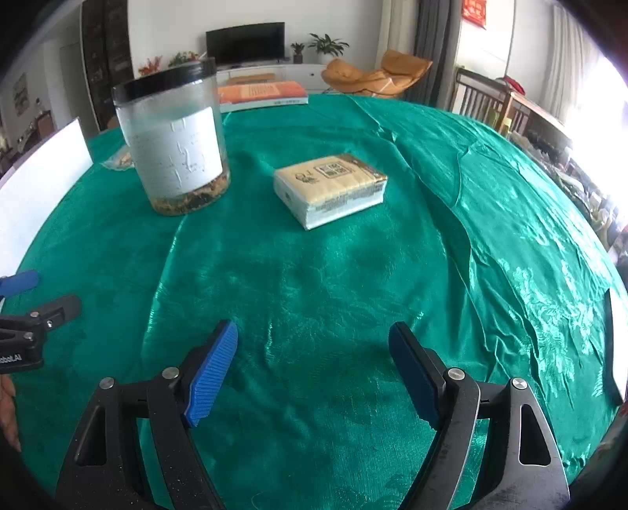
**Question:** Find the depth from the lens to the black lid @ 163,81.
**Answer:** That's 9.9 centimeters.

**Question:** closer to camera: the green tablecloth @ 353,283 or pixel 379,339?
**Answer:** Closer: pixel 379,339

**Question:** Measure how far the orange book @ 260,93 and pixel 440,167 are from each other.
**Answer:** Around 35.2 centimeters.

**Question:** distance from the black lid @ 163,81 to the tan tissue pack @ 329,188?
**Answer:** My estimate is 13.8 centimeters.

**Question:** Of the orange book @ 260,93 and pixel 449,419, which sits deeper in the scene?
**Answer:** The orange book @ 260,93 is the farther one.

